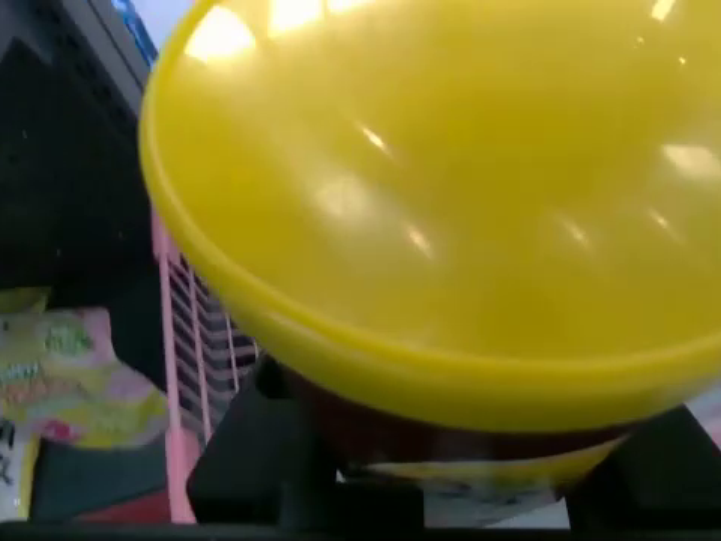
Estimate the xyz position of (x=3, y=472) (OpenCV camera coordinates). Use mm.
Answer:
(-363, 207, 537)

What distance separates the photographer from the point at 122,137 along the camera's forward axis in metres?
0.48

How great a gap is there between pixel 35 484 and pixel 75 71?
0.42 metres

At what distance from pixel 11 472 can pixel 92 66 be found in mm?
416

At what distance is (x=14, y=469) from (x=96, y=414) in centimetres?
13.5

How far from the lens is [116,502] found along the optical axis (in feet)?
1.75

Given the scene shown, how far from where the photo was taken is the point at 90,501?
53.5cm

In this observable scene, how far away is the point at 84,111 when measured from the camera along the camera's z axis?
0.45m

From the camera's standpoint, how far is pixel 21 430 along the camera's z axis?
55.3 centimetres

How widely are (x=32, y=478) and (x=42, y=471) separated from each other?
0.44 inches

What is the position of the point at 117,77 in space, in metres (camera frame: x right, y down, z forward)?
(-0.205, -0.164, 0.439)

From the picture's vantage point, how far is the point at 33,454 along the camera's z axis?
548 millimetres

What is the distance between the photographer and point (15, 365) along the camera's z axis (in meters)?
0.44

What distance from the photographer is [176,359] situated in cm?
37.5

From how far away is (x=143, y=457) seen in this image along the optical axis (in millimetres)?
549

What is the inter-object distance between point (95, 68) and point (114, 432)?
34.2 centimetres

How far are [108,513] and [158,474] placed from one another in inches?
2.20

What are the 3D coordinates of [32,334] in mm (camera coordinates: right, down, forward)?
(-269, 53, 429)
